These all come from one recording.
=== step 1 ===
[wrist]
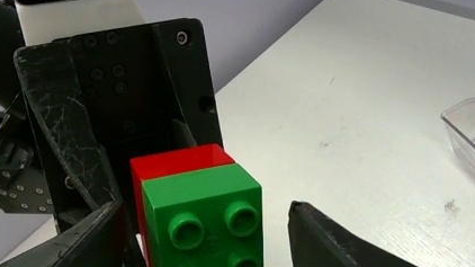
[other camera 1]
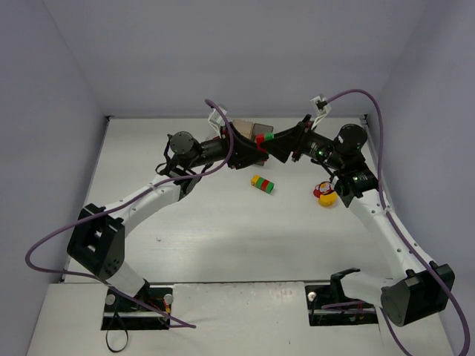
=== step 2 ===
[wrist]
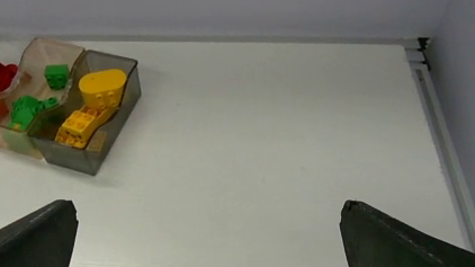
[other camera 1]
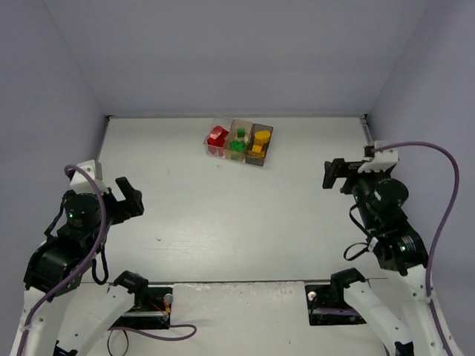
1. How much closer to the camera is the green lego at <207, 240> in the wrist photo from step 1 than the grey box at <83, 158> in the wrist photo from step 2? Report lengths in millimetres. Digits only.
419
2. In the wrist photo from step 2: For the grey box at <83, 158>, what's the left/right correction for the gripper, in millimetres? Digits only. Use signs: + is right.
-152
